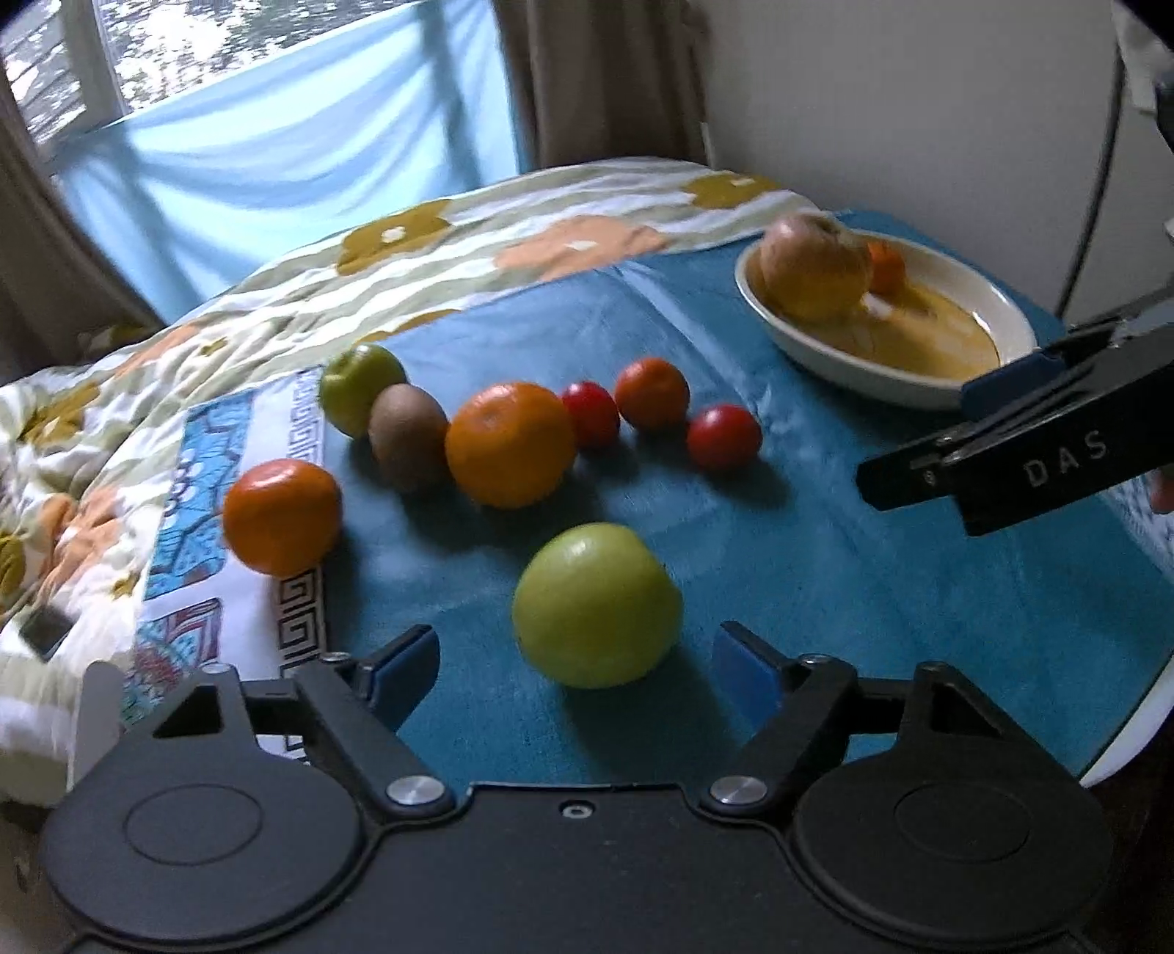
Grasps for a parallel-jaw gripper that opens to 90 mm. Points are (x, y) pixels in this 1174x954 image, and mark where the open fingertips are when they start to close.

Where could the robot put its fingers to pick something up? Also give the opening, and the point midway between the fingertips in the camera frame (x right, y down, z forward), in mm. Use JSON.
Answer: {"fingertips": [[436, 490], [599, 437]], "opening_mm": 79, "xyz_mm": [-27, -21, 248]}

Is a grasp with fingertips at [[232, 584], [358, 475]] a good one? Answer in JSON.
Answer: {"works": true}

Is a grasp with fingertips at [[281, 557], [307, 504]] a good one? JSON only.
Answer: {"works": false, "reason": "too_narrow"}

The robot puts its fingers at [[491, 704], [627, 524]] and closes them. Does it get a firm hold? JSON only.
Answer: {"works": true}

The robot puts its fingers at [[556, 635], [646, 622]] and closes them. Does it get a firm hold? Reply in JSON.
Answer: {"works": false, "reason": "too_narrow"}

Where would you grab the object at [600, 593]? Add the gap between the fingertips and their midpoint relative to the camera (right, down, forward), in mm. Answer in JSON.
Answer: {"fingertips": [[491, 654], [710, 600]], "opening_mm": 78, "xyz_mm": [9, 41, 183]}

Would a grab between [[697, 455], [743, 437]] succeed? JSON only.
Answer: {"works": false, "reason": "too_narrow"}

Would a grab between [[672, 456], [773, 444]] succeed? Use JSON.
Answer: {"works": true}

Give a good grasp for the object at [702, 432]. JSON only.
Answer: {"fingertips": [[664, 446], [783, 455]]}

